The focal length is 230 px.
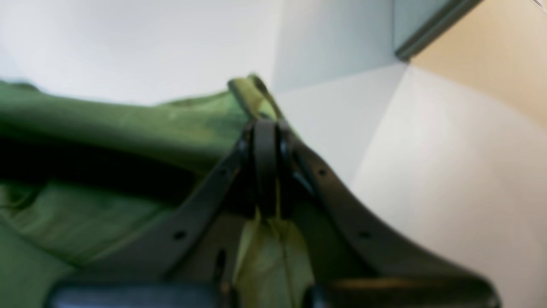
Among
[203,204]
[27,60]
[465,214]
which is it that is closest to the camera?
[203,204]

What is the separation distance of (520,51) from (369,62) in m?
0.289

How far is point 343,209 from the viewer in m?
0.066

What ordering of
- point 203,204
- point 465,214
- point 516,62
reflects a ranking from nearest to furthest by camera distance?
point 203,204
point 465,214
point 516,62

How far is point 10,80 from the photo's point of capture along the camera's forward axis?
0.656 ft

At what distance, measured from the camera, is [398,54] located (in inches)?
12.01

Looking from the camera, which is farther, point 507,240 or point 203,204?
point 507,240

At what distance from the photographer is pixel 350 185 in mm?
246

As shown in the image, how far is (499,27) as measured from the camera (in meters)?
0.375

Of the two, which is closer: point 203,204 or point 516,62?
point 203,204

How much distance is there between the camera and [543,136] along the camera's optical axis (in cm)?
33.2

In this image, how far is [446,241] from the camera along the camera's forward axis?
0.256m

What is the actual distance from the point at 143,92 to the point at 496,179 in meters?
0.423

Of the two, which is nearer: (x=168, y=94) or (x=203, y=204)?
(x=203, y=204)

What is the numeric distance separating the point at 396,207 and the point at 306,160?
20.9cm

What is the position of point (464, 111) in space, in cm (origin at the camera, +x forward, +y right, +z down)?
(31.2, 25.6, -5.7)

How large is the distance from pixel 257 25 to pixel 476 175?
0.324 meters

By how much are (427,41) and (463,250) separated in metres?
0.239

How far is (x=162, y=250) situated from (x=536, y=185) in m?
0.454

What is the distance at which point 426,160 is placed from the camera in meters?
0.278

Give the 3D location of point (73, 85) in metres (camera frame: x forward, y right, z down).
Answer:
(0.210, -0.182, -0.063)

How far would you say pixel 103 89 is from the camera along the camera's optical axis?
21.5 centimetres

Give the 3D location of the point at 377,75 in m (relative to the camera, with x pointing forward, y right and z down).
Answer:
(0.295, 0.131, -0.100)
